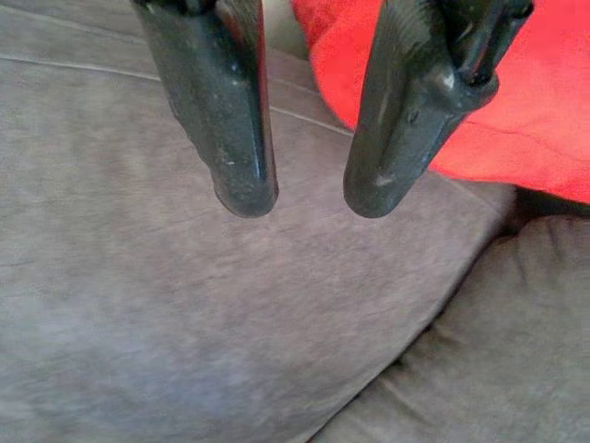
Operator: Which is farther from the spot the photo was taken from, the spot at pixel (512,395) or the spot at pixel (224,235)?
Options: the spot at pixel (224,235) | the spot at pixel (512,395)
Robot: the spot at pixel (512,395)
Operator: The spot at pixel (208,416) and the spot at pixel (457,186): distance?
Options: 67 centimeters | 35 centimeters | 127 centimeters
Robot: 35 centimeters
Operator: hey which is further back, the spot at pixel (363,401) or the spot at pixel (457,186)
Options: the spot at pixel (363,401) | the spot at pixel (457,186)
Robot: the spot at pixel (363,401)
Operator: Find the depth of the spot at pixel (491,76).
Options: 12 centimeters | 6 centimeters
Robot: 6 centimeters
Operator: Which is the far one, the spot at pixel (441,210) or the spot at pixel (208,416)?
Options: the spot at pixel (208,416) | the spot at pixel (441,210)
Robot: the spot at pixel (208,416)
